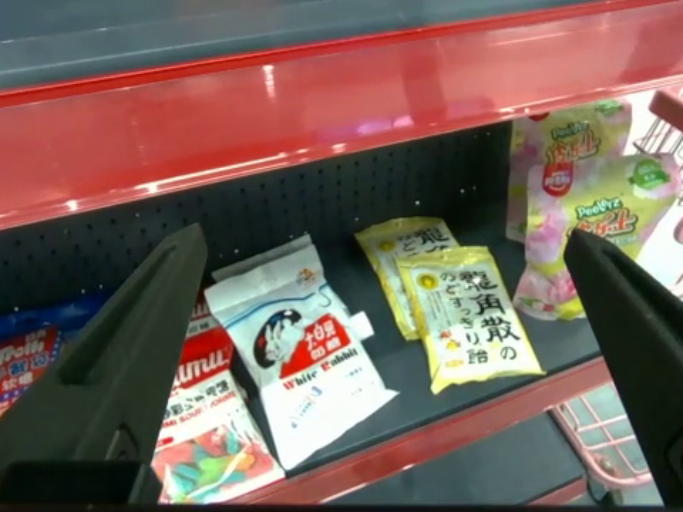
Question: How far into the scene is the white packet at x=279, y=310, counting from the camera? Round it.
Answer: approximately 52 cm

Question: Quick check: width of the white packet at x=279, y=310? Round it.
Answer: approximately 13 cm

